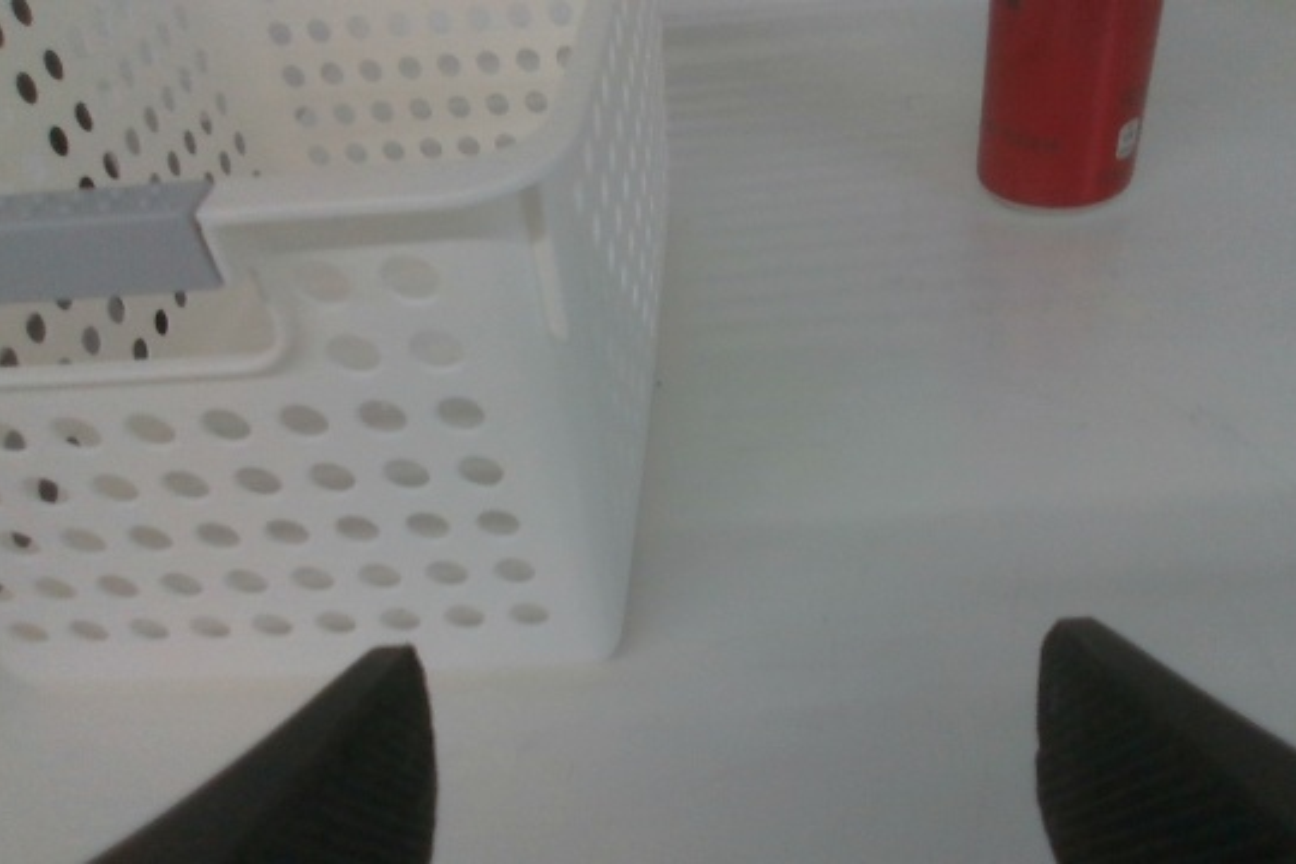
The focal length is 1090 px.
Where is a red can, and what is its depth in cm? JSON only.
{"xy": [1069, 46], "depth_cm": 35.5}
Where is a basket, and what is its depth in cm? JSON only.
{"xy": [306, 202], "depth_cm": 16.5}
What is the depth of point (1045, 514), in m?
0.289
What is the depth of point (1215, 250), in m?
0.378
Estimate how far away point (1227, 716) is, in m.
0.094
